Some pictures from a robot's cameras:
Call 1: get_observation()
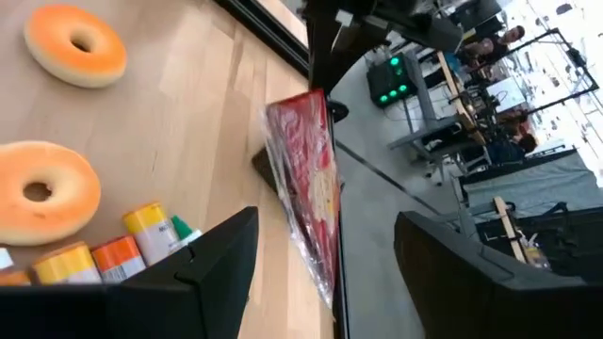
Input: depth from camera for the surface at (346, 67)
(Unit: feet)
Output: 0.9 ft
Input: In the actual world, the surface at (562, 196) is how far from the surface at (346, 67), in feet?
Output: 12.6 ft
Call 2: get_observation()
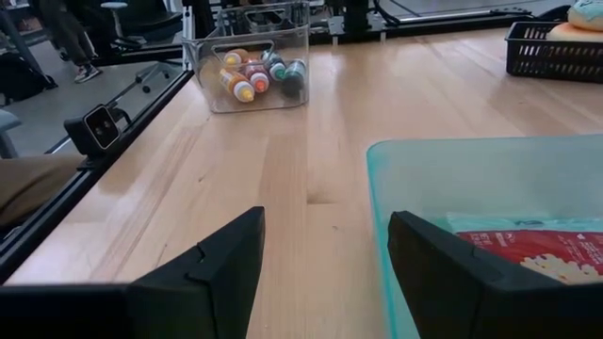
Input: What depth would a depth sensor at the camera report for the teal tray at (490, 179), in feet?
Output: 0.7 ft
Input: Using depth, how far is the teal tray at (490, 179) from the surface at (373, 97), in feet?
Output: 0.8 ft
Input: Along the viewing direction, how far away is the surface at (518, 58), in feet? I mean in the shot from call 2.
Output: 1.4 ft
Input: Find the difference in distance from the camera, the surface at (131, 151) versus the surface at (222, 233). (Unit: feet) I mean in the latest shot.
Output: 1.0 ft
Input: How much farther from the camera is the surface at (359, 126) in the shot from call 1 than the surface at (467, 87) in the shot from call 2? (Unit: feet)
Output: 8.2 ft
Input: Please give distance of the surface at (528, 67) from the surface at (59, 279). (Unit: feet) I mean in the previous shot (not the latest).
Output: 13.7 ft
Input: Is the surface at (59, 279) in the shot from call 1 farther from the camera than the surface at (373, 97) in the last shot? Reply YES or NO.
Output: NO
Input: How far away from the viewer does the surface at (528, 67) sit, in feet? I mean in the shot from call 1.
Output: 10.7 ft
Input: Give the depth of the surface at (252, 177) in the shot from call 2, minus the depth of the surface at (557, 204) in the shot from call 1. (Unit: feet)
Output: -8.9 ft
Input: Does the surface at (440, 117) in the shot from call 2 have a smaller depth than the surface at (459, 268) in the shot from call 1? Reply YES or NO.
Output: NO
